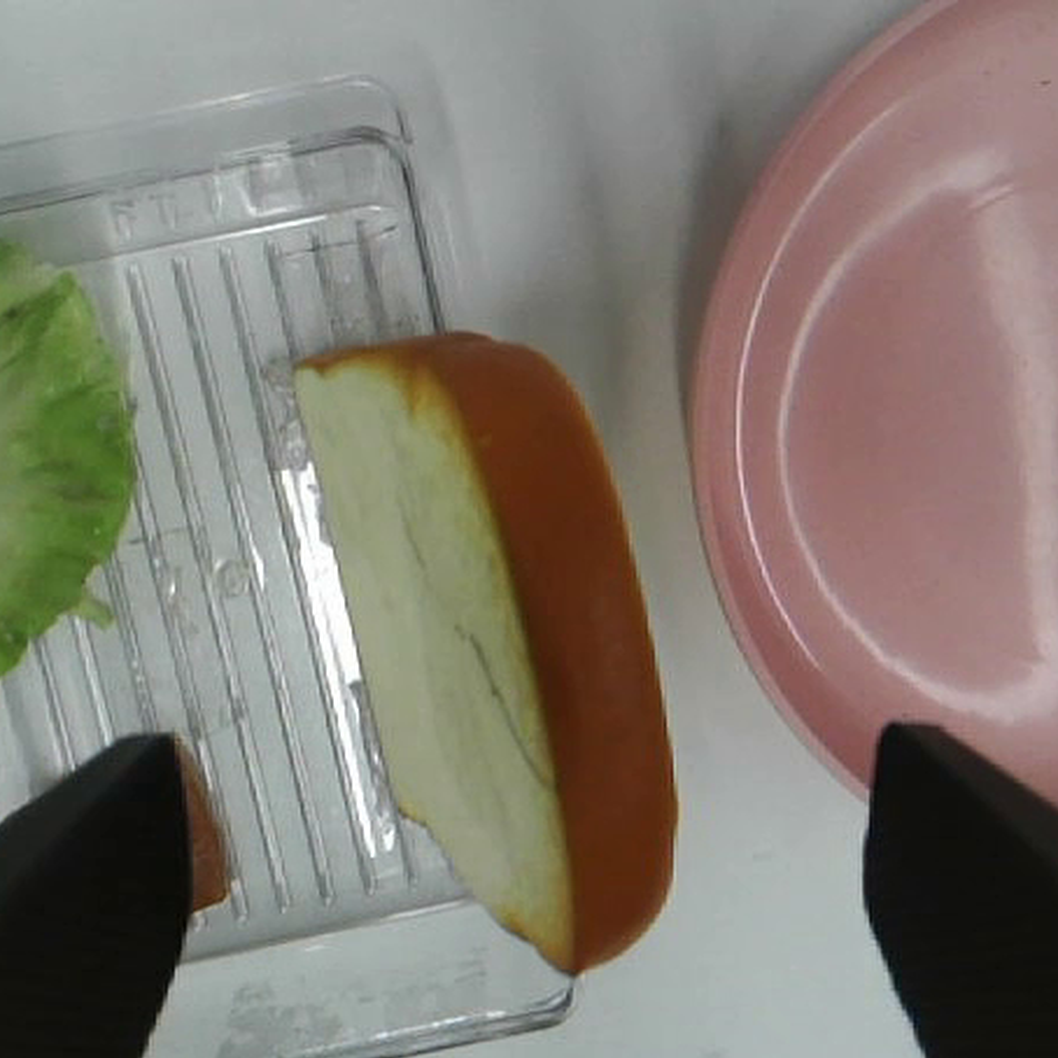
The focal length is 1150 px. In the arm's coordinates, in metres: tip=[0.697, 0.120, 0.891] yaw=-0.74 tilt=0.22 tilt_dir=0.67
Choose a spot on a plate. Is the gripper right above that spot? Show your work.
Plate: at (982, 425)
Spot straight below the gripper: (510, 701)
Gap right in the picture ≈ 0.118 m
Gap up in the picture ≈ 0.031 m
Picture right, in the arm's axes = (cos(yaw), sin(yaw)) = (cos(-0.74), sin(-0.74)) = (0.738, -0.674)
Picture up, in the arm's axes = (-sin(yaw), cos(yaw)) = (0.674, 0.738)
Move = gap right * picture right + gap up * picture up = 0.118 * (0.738, -0.674) + 0.031 * (0.674, 0.738) = (0.108, -0.057) m
Target = tip + move = (0.697, 0.120) + (0.108, -0.057) = (0.805, 0.063) m
Distance to move = sqrt(0.108^2 + (-0.057)^2) = 0.122 m
Lined up (within 0.02 m)? 0.122 >= 0.02, so no
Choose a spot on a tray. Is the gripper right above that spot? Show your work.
Tray: at (241, 234)
Spot straight below the gripper: (510, 701)
Gap right in the picture ≈ -0.059 m
Gap up in the picture ≈ 0.072 m
Picture right, in the arm's axes = (cos(yaw), sin(yaw)) = (cos(-0.74), sin(-0.74)) = (0.738, -0.674)
Picture up, in the arm's axes = (-sin(yaw), cos(yaw)) = (0.674, 0.738)
Move = gap right * picture right + gap up * picture up = -0.059 * (0.738, -0.674) + 0.072 * (0.674, 0.738) = (0.005, 0.093) m
Target = tip + move = (0.697, 0.120) + (0.005, 0.093) = (0.702, 0.213) m
Distance to move = sqrt(0.005^2 + 0.093^2) = 0.093 m
Lined up (within 0.02 m)? 0.093 >= 0.02, so no
